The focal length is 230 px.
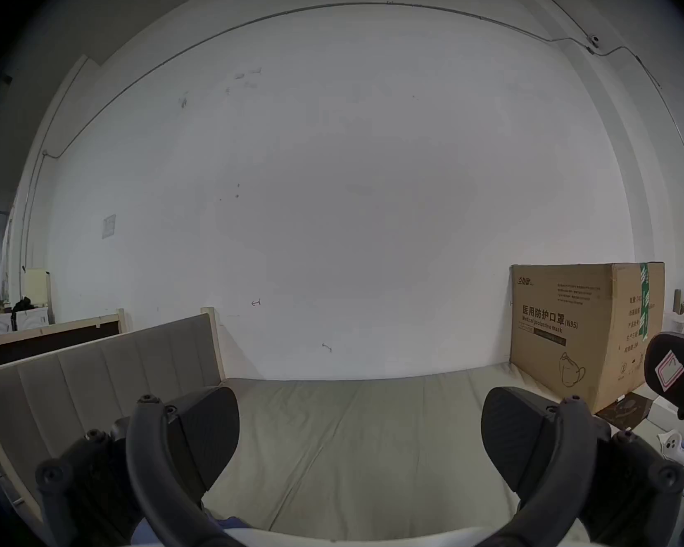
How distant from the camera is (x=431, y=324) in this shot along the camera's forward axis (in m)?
1.00

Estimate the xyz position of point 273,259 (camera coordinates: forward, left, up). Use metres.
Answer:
(1.076, 0.321, 0.065)

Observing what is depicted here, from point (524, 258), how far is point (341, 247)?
0.92 meters

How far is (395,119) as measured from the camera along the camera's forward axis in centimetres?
102.0

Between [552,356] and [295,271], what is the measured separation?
1162 mm

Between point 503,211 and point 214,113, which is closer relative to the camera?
point 503,211

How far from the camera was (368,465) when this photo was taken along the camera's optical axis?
46.5 cm

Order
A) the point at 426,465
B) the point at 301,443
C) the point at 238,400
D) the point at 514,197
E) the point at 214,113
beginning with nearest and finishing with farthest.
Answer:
the point at 426,465
the point at 301,443
the point at 238,400
the point at 514,197
the point at 214,113

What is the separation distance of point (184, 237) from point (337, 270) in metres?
0.89

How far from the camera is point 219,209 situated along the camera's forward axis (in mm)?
1111

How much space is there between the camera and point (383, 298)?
3.359 ft

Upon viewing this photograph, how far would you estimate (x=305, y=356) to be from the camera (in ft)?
3.47

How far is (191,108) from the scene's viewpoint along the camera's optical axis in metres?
1.16

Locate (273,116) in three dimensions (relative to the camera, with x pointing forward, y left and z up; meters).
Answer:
(1.088, 0.391, 0.867)

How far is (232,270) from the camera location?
1098 mm

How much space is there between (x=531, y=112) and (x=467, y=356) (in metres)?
1.54

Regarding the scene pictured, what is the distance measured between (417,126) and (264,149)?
0.79 m

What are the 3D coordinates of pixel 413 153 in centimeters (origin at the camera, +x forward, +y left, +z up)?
(101.2, -33.8, 58.8)

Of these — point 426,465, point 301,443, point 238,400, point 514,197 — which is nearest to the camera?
point 426,465

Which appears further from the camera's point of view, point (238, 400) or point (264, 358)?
point (264, 358)

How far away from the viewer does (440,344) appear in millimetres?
994

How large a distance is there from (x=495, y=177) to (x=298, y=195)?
38.89 inches
